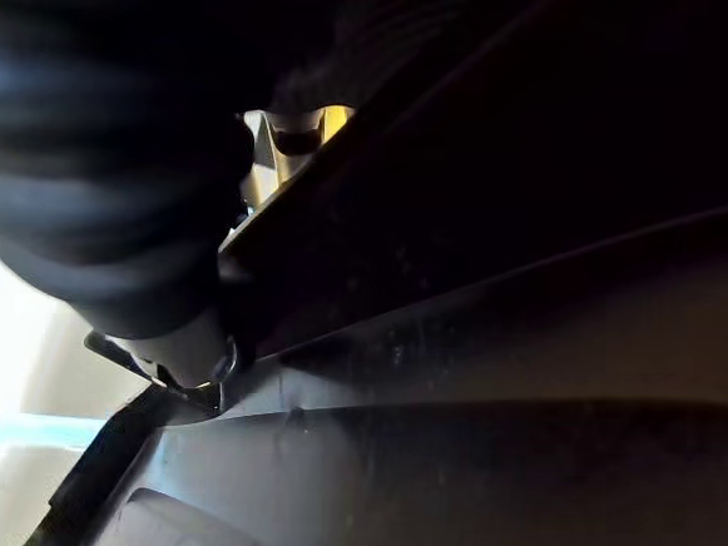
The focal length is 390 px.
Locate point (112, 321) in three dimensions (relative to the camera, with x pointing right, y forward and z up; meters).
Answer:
(-0.047, 0.071, -0.009)

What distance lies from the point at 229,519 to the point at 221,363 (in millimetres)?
36

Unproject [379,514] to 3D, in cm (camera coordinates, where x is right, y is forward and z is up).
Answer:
(0.2, 6.4, -4.0)

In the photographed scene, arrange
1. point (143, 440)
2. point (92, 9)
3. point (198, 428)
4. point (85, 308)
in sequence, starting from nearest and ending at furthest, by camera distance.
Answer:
point (92, 9)
point (85, 308)
point (198, 428)
point (143, 440)

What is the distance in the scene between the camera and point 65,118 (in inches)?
1.80

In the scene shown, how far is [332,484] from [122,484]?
0.460 feet

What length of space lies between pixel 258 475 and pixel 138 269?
5.6cm

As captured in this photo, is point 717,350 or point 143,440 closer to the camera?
point 717,350

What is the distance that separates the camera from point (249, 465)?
0.094 m

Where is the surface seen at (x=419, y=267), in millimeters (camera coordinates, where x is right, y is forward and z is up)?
(10, 76, 1)

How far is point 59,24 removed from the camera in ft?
0.138

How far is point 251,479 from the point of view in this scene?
0.298 ft

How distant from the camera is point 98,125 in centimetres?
4.8

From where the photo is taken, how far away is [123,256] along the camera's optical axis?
0.202 ft

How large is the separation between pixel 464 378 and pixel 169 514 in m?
0.096

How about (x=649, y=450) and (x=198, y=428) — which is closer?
(x=649, y=450)

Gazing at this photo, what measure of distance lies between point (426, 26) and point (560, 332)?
0.170ft

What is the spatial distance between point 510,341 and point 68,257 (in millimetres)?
69

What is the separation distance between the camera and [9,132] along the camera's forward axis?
0.147 ft

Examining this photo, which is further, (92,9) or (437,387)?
(437,387)

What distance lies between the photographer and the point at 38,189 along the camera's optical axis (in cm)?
5.0

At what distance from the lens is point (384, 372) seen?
0.078 m

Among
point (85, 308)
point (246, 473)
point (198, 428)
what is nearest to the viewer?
point (85, 308)
